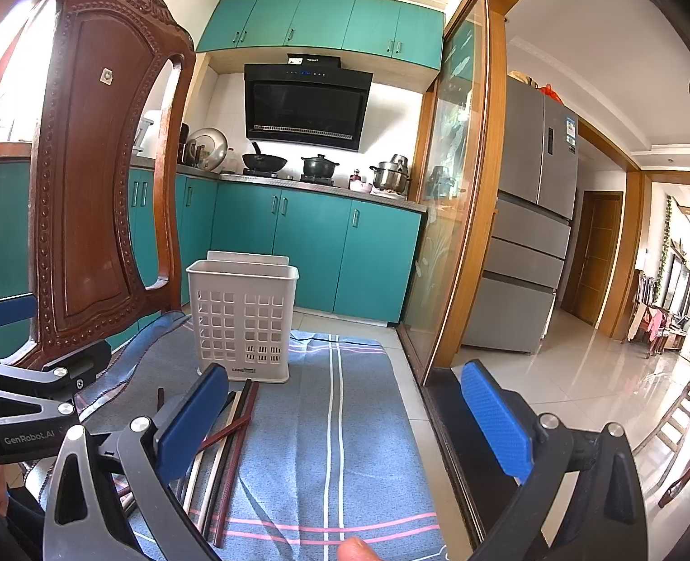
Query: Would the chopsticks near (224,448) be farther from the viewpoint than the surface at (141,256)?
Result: no
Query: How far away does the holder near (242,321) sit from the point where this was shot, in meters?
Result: Around 0.334 meters.
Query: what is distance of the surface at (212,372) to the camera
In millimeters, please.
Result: It's 95 millimeters away.
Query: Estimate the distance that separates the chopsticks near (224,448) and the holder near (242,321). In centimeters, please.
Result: approx 15.9 centimeters
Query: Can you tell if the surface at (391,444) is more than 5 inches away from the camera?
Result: yes
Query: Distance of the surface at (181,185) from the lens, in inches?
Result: 44.4 inches.
